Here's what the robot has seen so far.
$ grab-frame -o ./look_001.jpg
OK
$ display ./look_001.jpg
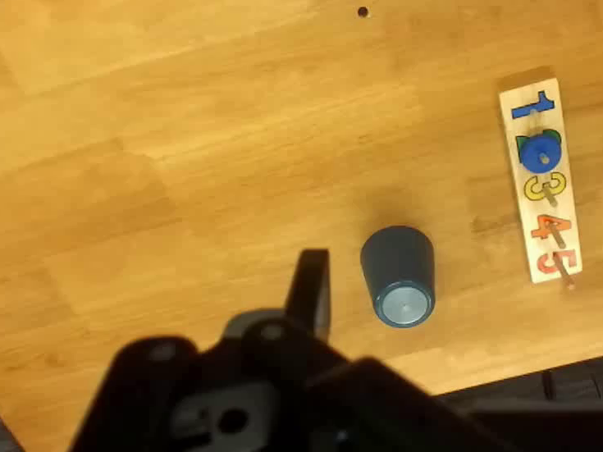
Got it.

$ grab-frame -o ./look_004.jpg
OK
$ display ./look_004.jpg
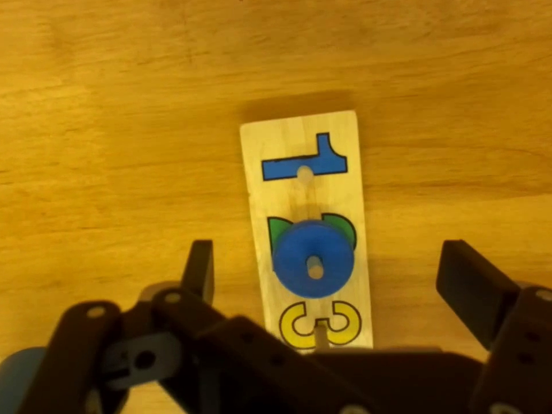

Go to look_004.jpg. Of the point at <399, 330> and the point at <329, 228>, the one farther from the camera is the point at <399, 330>.
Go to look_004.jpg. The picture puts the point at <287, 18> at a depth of 19.4 centimeters.
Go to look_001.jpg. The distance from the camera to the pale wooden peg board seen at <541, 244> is 60.8 centimeters.
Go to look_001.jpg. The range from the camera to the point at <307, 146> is 57.3 centimeters.
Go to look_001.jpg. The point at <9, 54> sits 56.3 centimeters from the camera.
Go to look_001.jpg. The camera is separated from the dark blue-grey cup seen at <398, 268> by 56.3 centimeters.
